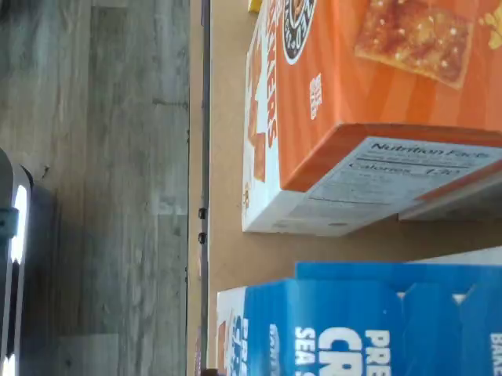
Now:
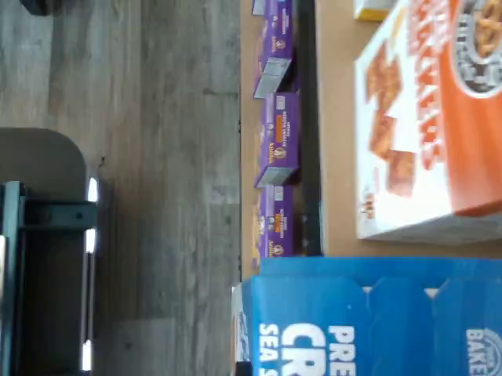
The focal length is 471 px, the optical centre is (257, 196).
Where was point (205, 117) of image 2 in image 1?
[155, 128]
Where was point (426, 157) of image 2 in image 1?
[269, 134]
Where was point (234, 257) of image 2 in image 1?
[181, 269]
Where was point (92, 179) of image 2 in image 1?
[20, 187]
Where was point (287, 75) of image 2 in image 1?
hidden
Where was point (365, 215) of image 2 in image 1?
[245, 205]
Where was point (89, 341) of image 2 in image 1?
[13, 354]
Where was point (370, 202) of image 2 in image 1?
[247, 191]
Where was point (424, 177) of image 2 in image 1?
[269, 155]
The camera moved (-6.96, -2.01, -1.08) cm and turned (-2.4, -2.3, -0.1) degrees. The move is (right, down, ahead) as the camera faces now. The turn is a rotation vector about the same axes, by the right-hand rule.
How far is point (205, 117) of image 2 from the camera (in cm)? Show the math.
Same point in image 1: (155, 128)
Lens distortion: small
Without the rotation = (155, 128) rotated by (2.4, 2.3, 0.1) degrees = (174, 108)
Shift in x = 174 - 205 = -31 px
Pixels from centre = 174 - 257 = -83 px
Depth = (focal length · move right - pixels from centre · move ahead) / shift = (471 · (-6.96) - (-83) · (-1.08)) / (-31) = (-3278.16 - 89.64) / (-31) = -3367.8 / (-31) = 108.6 cm
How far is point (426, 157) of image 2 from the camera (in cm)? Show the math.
Same point in image 1: (269, 134)
Lens distortion: small
Without the rotation = (269, 134) rotated by (2.4, 2.3, 0.1) degrees = (288, 114)
Shift in x = 288 - 426 = -138 px
Pixels from centre = 288 - 257 = 31 px
Depth = (focal length · move right - pixels from centre · move ahead) / shift = (471 · (-6.96) - 31 · (-1.08)) / (-138) = (-3278.16 - (-33.48)) / (-138) = -3244.68 / (-138) = 23.5 cm
